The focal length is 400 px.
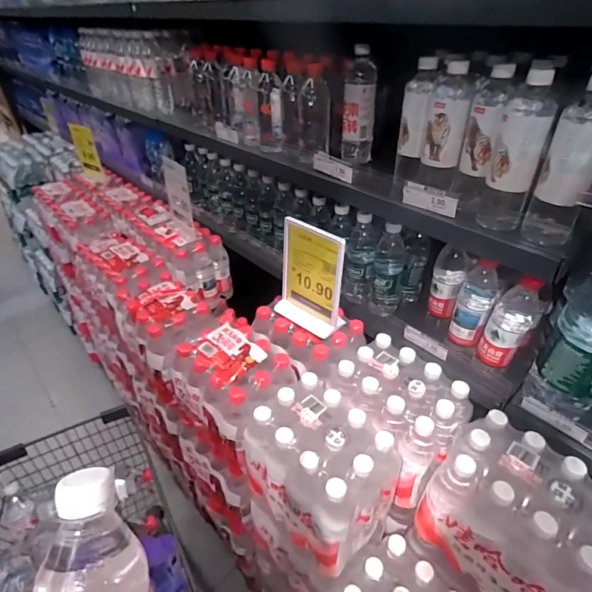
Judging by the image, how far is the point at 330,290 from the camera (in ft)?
2.755

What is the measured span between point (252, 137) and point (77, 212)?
34.72 inches

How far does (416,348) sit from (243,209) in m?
0.664

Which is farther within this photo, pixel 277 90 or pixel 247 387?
pixel 277 90

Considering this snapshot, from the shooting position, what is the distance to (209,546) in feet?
4.724

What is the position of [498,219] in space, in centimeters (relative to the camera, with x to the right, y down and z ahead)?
(32.1, -12.2, 63.2)

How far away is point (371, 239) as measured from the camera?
2.899 ft

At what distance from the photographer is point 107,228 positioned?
1.550 metres

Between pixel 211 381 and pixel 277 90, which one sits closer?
pixel 211 381

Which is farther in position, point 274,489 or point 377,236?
point 377,236

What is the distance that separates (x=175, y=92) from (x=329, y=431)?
3.936 feet

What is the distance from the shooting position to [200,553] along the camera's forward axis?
4.728 feet

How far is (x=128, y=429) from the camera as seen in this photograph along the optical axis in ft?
3.991

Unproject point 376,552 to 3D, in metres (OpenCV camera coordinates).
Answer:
(0.155, 0.497, 0.771)

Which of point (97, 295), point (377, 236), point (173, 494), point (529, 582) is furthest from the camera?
point (173, 494)

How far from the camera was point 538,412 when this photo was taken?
0.681 m

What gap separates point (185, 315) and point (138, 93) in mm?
880

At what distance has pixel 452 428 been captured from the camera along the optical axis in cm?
72.7

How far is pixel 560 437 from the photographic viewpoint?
25.51 inches

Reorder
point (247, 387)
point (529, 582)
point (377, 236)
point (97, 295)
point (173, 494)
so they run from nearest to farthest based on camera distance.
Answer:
point (529, 582), point (247, 387), point (377, 236), point (97, 295), point (173, 494)

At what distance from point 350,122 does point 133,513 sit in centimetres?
120.8

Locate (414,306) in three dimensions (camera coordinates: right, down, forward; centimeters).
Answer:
(28.7, 2.5, 96.3)

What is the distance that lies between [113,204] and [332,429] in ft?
4.456
